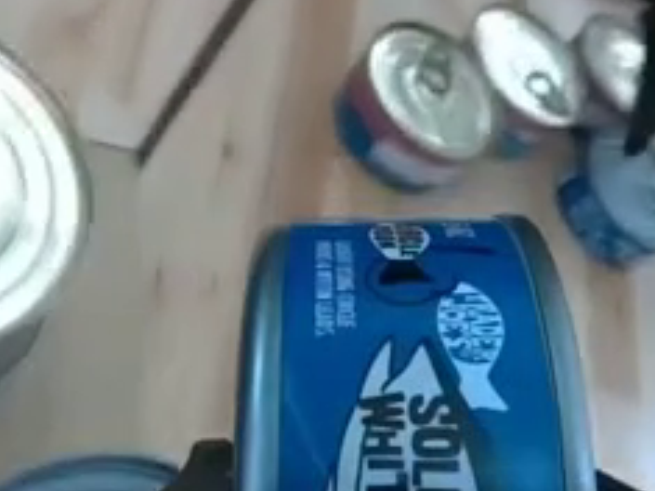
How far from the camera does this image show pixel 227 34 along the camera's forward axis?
481 millimetres

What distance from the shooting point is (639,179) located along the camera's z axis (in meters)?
0.578

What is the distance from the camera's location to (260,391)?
0.089 metres

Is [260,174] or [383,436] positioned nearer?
[383,436]

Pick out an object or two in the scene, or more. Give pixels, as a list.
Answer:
- label band (416, 380)

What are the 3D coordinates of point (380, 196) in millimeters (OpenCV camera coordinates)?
(28, -25, 494)

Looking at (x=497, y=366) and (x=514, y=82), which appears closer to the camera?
(x=497, y=366)

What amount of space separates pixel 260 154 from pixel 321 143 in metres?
0.042

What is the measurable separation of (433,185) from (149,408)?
0.696 feet

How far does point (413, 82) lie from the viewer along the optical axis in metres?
0.485

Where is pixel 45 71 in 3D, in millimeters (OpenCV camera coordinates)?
(-128, -79, 415)

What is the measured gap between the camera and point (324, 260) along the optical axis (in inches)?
3.94

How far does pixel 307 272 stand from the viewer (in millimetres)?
99

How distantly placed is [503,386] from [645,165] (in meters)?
0.536

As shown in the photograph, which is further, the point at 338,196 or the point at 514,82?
the point at 514,82

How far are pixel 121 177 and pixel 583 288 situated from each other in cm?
29.1

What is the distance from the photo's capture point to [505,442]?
0.086m

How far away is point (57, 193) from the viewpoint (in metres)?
0.195
